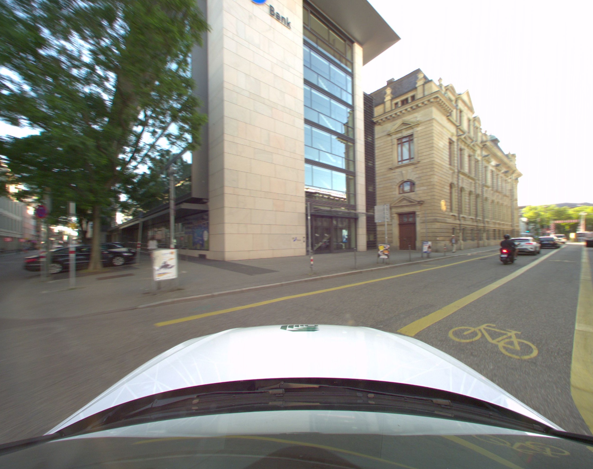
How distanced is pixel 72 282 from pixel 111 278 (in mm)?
1344

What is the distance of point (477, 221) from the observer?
3097cm

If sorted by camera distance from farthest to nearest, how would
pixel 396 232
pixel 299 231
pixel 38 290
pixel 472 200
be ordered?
1. pixel 472 200
2. pixel 396 232
3. pixel 299 231
4. pixel 38 290

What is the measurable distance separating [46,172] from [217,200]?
7805mm

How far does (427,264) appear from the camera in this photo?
13937 millimetres

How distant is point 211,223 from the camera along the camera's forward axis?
1607cm

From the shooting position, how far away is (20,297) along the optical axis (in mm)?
6892

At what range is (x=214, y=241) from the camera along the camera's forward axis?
15636 millimetres

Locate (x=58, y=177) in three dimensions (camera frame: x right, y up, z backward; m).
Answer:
(-10.86, 2.57, -10.51)

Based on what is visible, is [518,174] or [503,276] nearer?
[503,276]

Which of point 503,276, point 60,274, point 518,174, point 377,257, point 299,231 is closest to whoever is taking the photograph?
point 503,276

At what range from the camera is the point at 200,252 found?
685 inches

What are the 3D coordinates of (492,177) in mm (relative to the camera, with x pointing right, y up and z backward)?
(31086, 8878, -36918)

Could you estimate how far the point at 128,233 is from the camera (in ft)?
120

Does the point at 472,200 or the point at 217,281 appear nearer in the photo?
the point at 217,281

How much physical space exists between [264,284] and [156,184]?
10446 millimetres

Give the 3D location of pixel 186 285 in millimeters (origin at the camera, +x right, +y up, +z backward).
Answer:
(-3556, -1632, -7394)

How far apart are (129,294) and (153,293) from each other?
0.63 m

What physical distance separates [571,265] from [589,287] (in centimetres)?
744

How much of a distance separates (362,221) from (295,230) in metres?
8.87

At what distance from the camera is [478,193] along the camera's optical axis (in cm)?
3291

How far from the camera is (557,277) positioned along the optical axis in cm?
868
